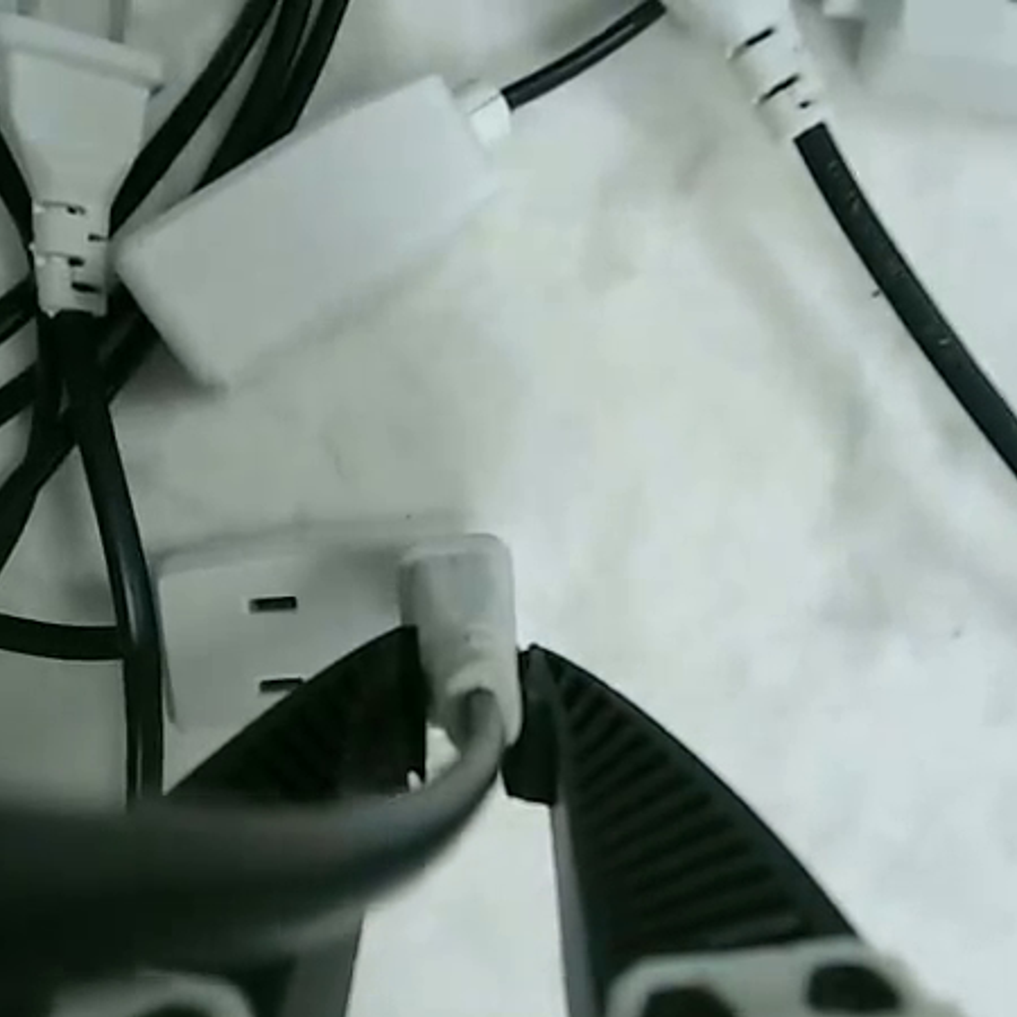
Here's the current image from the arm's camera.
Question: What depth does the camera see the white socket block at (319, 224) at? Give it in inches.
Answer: The camera sees the white socket block at (319, 224) at a depth of 5 inches.

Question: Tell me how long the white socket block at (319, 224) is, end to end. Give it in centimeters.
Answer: A ruler laid along the white socket block at (319, 224) would read about 5 centimeters.

